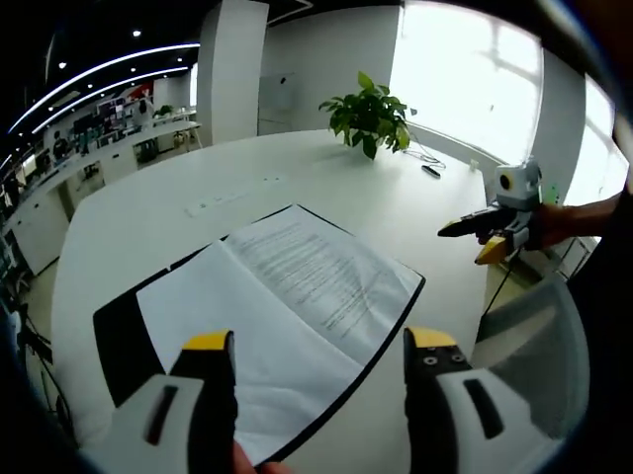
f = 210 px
distance from camera to the folder near [298, 286]?
1. 28.0 cm 2. 47.4 cm
-> 1.
From the camera's viewpoint, is point [413, 313] closer in than the potted plant near [371, 118]?
1. No 2. Yes
-> 2.
What depth does the camera see point [240, 310] at?
1. 24.1 cm 2. 47.5 cm 3. 93.6 cm
-> 1.
